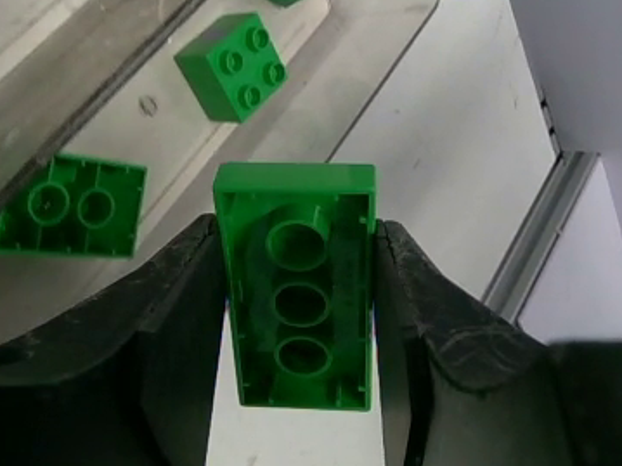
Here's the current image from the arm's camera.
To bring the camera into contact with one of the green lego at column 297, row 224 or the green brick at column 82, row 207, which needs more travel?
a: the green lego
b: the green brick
b
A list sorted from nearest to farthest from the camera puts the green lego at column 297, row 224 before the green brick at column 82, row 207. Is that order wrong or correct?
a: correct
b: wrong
a
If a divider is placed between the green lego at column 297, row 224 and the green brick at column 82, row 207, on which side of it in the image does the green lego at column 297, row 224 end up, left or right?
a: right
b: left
a
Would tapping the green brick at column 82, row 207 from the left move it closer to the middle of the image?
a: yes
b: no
a
